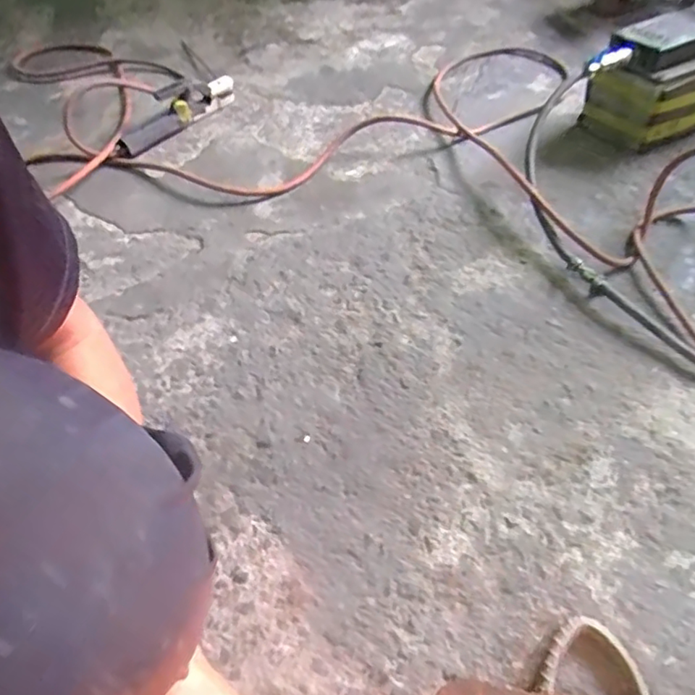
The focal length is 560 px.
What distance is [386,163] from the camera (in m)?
0.886

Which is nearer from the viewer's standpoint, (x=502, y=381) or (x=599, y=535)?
(x=599, y=535)

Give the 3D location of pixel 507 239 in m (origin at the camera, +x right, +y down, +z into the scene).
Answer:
(0.220, -0.149, 0.767)

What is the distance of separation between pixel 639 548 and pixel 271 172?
2.304 ft

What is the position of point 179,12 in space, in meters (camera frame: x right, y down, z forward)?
(-0.366, -0.731, 1.218)

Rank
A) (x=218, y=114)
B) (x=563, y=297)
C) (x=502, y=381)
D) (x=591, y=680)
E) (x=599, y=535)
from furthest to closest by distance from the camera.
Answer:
(x=218, y=114) → (x=563, y=297) → (x=502, y=381) → (x=599, y=535) → (x=591, y=680)

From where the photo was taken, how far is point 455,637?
52.5 centimetres

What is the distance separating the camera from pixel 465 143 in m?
0.884

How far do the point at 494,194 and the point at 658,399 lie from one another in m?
0.368

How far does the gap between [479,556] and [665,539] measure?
19.9 centimetres

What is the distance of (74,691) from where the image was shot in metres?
0.168

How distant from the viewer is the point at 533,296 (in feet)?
2.393

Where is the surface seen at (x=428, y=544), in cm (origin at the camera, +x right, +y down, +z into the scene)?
(8.3, 19.9, 56.6)

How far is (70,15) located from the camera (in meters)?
1.196

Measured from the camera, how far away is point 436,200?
0.827 metres

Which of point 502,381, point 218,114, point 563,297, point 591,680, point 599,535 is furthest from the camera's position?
point 218,114

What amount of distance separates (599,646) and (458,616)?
0.130 meters

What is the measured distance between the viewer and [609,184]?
0.852 m

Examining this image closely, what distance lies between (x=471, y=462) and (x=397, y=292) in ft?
0.771

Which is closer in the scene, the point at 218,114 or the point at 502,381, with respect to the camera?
the point at 502,381

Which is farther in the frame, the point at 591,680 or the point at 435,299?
the point at 435,299

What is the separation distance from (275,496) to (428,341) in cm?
25.9

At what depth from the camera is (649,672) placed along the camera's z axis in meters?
0.518
